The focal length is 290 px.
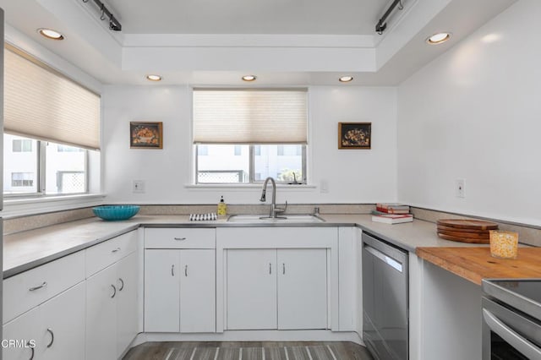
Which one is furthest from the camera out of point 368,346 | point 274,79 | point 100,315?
point 274,79

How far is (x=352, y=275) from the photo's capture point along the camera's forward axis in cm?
221

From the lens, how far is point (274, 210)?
264cm

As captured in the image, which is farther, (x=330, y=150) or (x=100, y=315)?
(x=330, y=150)

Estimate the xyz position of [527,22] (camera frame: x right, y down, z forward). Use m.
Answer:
(1.27, -0.78, 1.44)

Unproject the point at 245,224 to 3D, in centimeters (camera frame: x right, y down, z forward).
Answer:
(-19, 33, 218)

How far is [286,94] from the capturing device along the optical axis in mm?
2824

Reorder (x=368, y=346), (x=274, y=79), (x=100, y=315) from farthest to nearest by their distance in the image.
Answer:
1. (x=274, y=79)
2. (x=368, y=346)
3. (x=100, y=315)

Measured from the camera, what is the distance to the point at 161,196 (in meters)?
2.76

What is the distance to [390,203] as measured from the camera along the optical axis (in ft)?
9.11

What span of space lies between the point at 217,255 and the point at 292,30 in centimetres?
185

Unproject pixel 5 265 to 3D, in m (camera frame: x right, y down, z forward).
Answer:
(-0.99, 0.32, 1.09)

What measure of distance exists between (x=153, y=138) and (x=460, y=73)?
2.51m

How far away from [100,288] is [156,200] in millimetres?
1178

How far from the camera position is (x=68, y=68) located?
2.22 m

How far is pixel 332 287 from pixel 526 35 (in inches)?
74.3

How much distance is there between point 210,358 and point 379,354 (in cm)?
112

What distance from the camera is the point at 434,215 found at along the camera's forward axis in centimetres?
217

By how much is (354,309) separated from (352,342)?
0.25 meters

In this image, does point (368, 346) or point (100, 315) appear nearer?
point (100, 315)

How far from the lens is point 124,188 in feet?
9.02

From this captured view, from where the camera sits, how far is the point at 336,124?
280cm

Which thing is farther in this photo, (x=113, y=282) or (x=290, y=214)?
(x=290, y=214)
